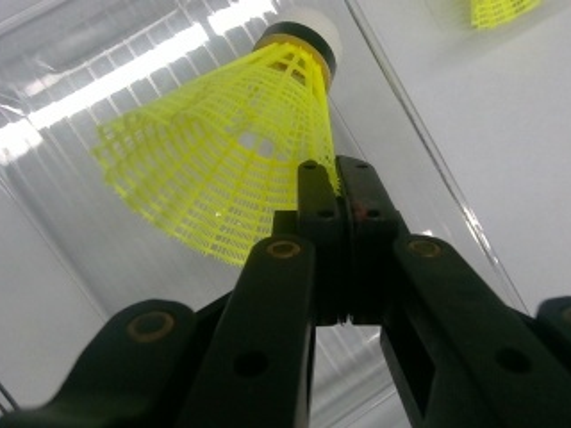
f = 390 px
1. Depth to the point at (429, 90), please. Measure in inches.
7.9 inches.
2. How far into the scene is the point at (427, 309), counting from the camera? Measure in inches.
2.4 inches.
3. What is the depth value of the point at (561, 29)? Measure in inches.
8.0 inches.
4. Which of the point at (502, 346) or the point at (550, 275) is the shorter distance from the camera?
The point at (502, 346).
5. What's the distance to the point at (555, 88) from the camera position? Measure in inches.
8.1 inches.
